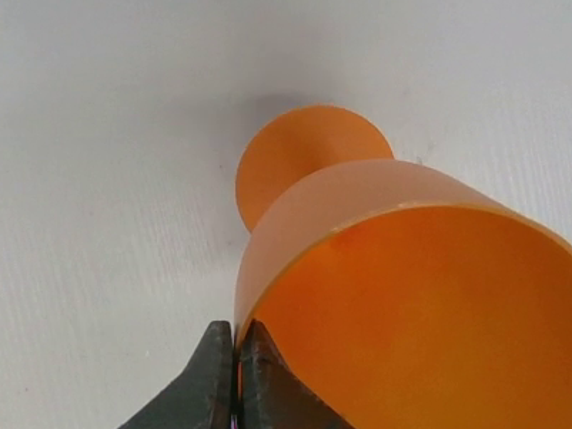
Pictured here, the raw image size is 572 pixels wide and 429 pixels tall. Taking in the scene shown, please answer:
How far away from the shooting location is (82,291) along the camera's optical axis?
1.134ft

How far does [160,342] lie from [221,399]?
10.57 inches

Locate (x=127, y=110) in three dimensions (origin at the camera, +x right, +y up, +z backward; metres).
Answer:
(-0.087, 0.056, -0.334)

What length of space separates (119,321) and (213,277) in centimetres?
6.1

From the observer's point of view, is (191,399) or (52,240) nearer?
(191,399)

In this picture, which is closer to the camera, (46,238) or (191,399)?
(191,399)

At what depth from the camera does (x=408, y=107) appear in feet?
1.12

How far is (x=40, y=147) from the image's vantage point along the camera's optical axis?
334mm

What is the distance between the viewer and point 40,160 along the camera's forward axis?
0.34m

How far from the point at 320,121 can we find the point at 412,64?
0.09 m

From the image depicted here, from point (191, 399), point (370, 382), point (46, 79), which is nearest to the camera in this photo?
point (191, 399)

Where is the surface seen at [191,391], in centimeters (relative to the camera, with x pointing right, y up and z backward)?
(-1.5, -2.8, -9.6)

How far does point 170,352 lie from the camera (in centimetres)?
35.3

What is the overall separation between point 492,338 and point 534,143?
21.1 cm

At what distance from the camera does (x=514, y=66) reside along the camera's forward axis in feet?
1.13

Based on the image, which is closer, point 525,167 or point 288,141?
point 288,141

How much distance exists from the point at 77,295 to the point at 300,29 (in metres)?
0.19

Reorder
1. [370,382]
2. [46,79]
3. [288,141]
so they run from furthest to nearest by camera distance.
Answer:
[46,79] > [288,141] > [370,382]

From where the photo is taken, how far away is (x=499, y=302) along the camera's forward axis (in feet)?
0.55

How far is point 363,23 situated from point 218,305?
173mm

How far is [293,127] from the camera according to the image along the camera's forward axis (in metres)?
0.28

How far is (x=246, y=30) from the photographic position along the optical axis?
33.3cm

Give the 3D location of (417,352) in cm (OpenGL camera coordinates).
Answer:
(3.8, -4.0, -17.9)
